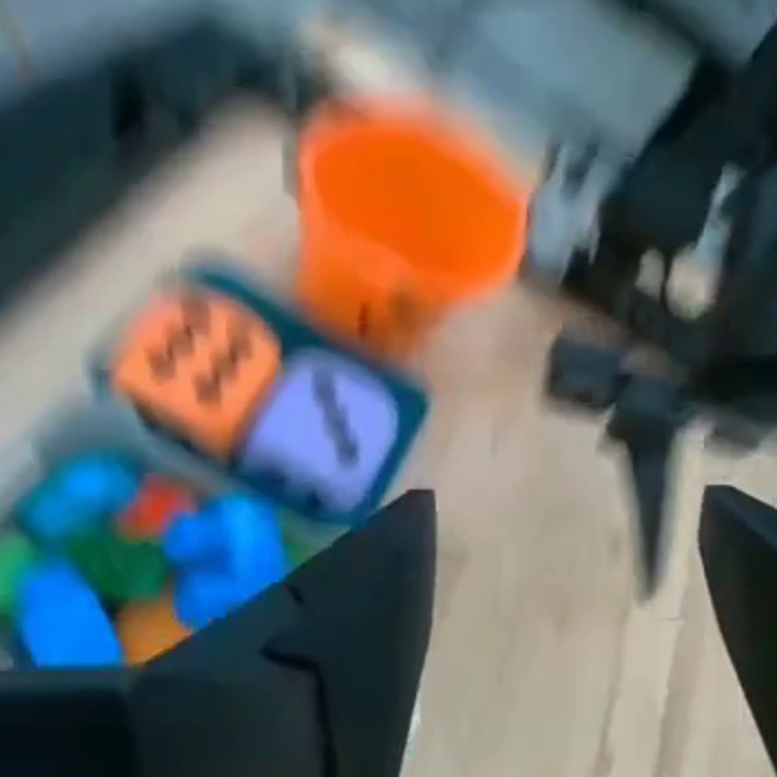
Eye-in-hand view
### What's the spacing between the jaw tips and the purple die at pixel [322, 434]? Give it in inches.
About 13.4 in straight-line.

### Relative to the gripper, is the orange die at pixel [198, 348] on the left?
yes

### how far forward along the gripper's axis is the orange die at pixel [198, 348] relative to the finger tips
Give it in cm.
About 30.6 cm along the axis.

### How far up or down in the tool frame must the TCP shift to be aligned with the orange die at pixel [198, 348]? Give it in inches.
Shift 2.7 in down.

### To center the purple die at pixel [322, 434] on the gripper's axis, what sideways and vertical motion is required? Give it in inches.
Move 4.6 in left and 4.7 in down.

